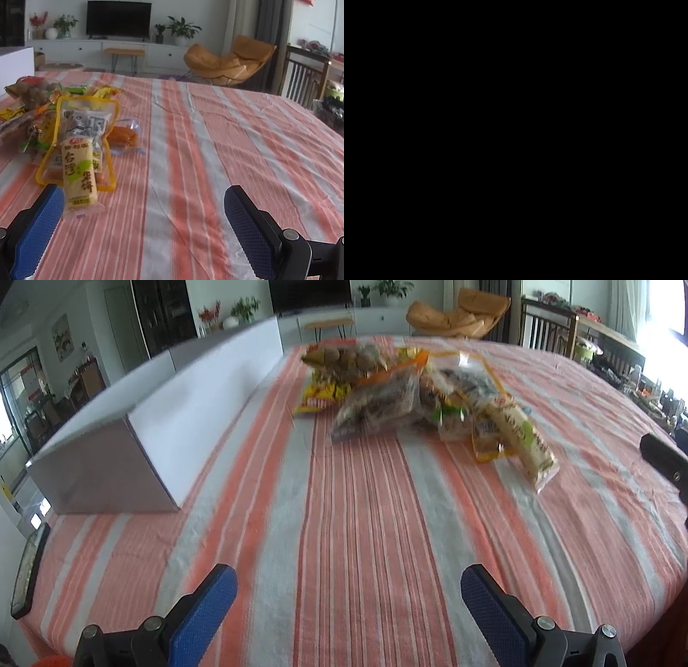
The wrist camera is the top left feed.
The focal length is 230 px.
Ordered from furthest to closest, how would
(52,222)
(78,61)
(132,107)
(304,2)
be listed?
(78,61) > (304,2) > (132,107) > (52,222)

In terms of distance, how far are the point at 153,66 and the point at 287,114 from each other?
7.789ft

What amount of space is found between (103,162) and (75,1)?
3112 millimetres

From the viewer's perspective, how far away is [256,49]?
2.076m

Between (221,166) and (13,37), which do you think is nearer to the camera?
(221,166)

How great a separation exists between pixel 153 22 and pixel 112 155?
284.3 centimetres

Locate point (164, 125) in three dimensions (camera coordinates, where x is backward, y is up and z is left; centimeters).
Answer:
(-41.1, 2.6, 1.4)

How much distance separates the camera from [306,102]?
1897 mm

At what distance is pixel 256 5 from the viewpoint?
230.4 centimetres

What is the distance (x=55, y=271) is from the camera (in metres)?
0.144

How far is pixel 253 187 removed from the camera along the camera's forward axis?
28.4 centimetres

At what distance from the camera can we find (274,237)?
0.242ft

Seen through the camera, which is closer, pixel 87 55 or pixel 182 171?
pixel 182 171

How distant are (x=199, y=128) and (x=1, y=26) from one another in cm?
355.9

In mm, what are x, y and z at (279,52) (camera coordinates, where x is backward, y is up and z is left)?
(-2232, 940, -1238)

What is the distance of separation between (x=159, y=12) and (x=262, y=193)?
2.926m

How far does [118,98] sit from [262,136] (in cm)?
32.2

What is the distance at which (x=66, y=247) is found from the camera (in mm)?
168

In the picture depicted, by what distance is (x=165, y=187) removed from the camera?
0.866 feet

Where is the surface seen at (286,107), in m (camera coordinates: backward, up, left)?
(-0.647, 0.095, -0.365)

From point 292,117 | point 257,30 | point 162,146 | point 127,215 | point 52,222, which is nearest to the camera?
point 52,222

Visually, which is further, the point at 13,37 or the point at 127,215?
the point at 13,37

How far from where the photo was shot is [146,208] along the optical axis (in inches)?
9.04
